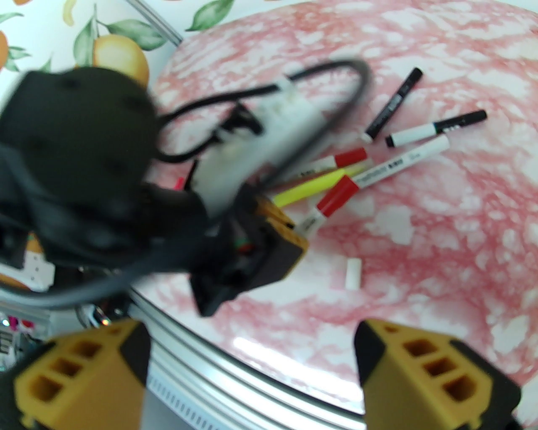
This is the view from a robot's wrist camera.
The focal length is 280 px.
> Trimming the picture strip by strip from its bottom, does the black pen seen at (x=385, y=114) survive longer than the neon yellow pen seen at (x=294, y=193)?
yes
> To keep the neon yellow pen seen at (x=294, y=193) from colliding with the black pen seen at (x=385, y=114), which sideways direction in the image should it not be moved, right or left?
right
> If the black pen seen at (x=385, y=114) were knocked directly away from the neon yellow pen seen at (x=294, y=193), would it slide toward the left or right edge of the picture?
right
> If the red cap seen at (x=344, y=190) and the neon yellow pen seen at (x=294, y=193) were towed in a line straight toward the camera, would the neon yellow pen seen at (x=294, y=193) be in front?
no
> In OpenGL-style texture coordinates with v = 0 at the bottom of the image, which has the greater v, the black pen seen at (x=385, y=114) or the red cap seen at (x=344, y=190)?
the black pen
